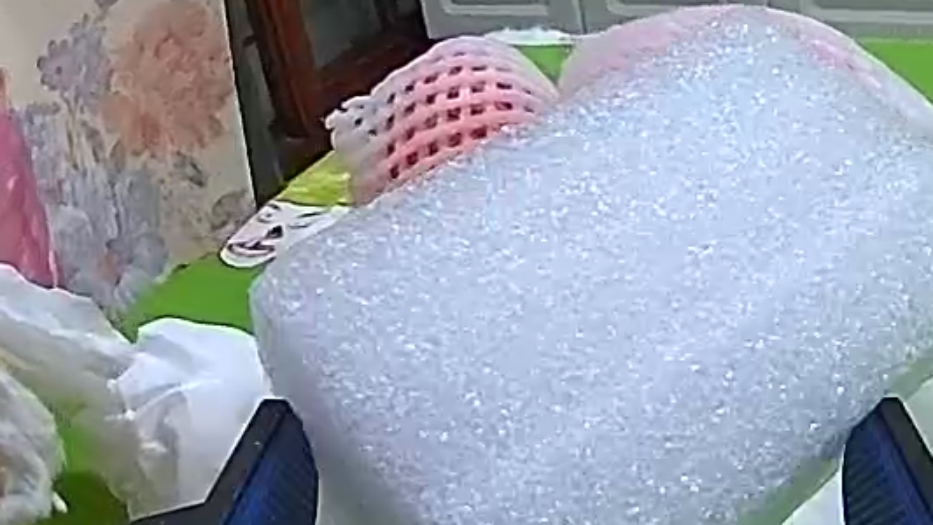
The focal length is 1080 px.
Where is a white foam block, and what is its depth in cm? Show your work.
Pixel: (583, 357)
Edge pixels: (451, 163), (781, 516)
Size in pixels = sqrt((781 - 451)^2 + (516 - 163)^2) = 483 px
Physical size ≈ 5.6 cm
Depth = focal length * physical size / size in pixels = 1080 * 5.6 / 483 = 12.5 cm
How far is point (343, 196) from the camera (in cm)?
46.9
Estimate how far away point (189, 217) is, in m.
0.800
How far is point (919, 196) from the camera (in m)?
0.137
